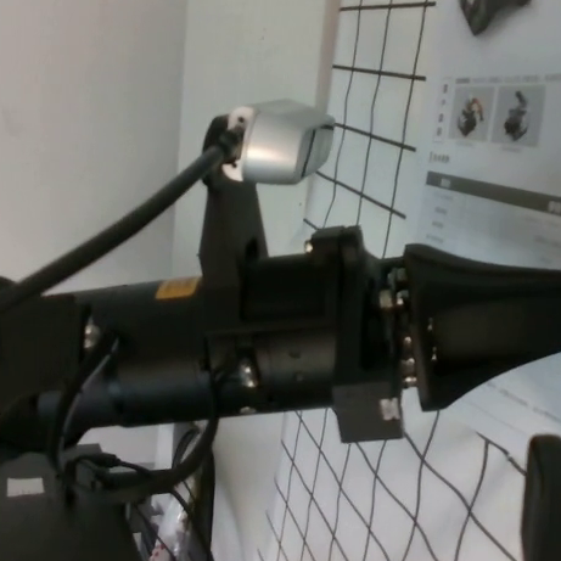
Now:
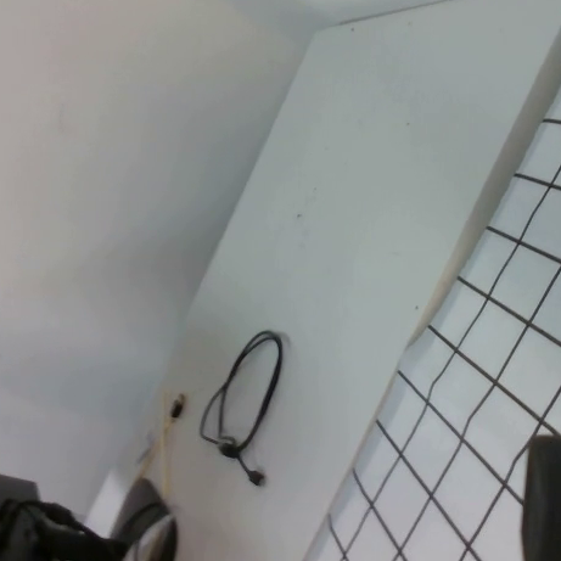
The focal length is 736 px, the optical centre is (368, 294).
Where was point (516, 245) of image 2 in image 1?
[343, 130]
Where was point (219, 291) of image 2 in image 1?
[185, 238]
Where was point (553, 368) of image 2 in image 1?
[380, 224]
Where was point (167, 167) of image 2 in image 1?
[114, 138]
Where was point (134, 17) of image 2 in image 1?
[29, 11]
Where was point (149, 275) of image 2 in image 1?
[137, 241]
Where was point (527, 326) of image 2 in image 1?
[361, 197]
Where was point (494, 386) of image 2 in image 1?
hidden
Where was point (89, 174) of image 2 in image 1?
[48, 169]
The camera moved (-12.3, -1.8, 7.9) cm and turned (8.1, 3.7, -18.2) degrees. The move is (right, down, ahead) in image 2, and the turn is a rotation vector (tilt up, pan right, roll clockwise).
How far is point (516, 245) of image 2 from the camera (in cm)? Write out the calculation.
Same point in image 1: (343, 130)
Lens distortion: small
With the camera's turn undone = (343, 130) rotated by (-8.1, -3.7, 18.2) degrees = (332, 228)
Parallax in x = 332 − 516 = -184 px
Pixels from centre = 332 − 368 = -36 px
Depth = (focal length × move right − pixels from centre × move ahead) / parallax = (736 × (-12.3) − (-36) × 7.9) / (-184) = (-9052.8 − (-284.4)) / (-184) = -8768.4 / (-184) = 47.7 cm
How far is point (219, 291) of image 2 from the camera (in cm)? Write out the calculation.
Same point in image 1: (185, 238)
Lens distortion: small
With the camera's turn undone = (185, 238) rotated by (-8.1, -3.7, 18.2) degrees = (146, 278)
Parallax in x = 146 − 219 = -73 px
Pixels from centre = 146 − 368 = -222 px
Depth = (focal length × move right − pixels from centre × move ahead) / parallax = (736 × (-12.3) − (-222) × 7.9) / (-73) = (-9052.8 − (-1753.8)) / (-73) = -7299 / (-73) = 100.0 cm
